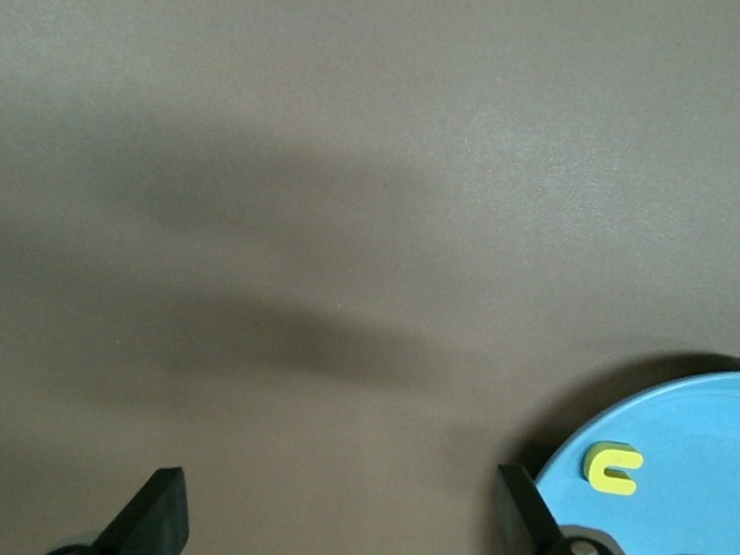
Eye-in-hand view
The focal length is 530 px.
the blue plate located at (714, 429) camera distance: 248 millimeters.
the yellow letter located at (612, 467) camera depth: 255 millimeters.
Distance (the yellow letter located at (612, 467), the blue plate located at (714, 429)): 51 millimeters.
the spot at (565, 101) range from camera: 227 millimeters.
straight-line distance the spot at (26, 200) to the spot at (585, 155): 255 millimeters.
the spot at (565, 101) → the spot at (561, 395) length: 136 millimeters.
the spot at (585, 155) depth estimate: 231 millimeters.
